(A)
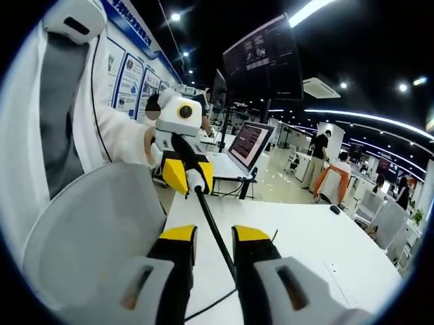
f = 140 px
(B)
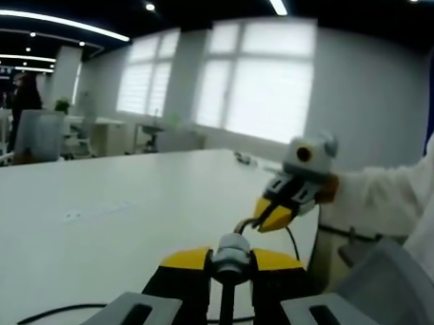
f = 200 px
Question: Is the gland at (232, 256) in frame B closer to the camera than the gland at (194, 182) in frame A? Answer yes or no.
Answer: Yes

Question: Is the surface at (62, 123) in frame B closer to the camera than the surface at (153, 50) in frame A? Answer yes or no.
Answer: Yes

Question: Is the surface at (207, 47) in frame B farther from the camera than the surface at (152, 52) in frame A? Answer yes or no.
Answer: Yes

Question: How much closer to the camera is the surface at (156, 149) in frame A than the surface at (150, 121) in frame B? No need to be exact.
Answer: 330 cm

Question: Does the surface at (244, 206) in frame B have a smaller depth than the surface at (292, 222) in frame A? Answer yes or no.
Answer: No

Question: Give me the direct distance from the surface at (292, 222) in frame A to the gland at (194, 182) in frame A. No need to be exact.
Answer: 62 cm

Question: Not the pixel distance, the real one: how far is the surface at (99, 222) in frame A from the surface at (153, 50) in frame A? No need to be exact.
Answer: 318 cm

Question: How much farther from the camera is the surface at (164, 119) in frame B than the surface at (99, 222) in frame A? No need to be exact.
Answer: 312 cm

